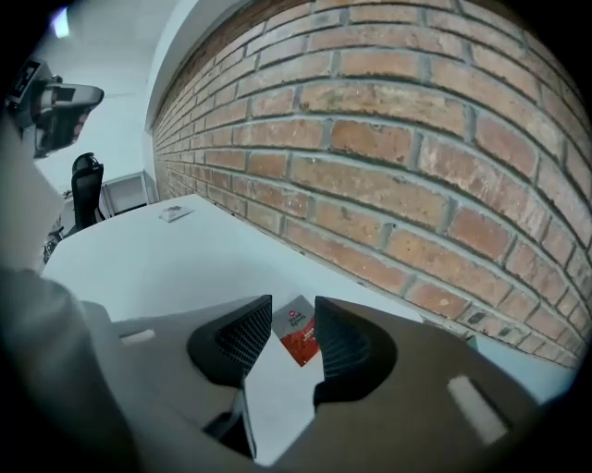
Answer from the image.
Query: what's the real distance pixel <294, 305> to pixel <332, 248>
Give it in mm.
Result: about 109 millimeters
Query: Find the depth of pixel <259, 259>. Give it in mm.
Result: about 244 millimeters
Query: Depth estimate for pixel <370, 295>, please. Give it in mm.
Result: about 198 millimeters
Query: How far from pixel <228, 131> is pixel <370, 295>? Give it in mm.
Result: about 462 millimeters
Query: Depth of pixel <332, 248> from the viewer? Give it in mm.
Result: about 227 millimeters
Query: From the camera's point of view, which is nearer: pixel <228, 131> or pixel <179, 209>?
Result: pixel <228, 131>
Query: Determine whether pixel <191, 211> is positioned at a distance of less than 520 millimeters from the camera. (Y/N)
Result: Y
